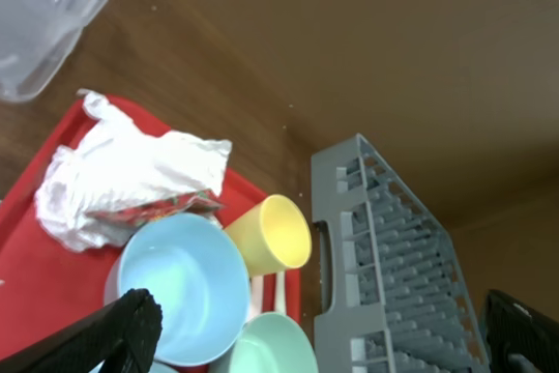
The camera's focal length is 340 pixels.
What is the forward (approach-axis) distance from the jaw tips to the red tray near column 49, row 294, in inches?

Around 4.0in.

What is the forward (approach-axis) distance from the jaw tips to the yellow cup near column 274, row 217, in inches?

Around 9.4in.

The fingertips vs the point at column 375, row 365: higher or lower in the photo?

Higher.

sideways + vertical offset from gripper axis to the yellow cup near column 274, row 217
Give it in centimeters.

4.8cm to the left, then 11.4cm down.

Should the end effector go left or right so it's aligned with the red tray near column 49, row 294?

Left.

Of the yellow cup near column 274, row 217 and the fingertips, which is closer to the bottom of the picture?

The fingertips.

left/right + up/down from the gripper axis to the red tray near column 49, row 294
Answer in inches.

7.3in to the left, then 3.7in down.

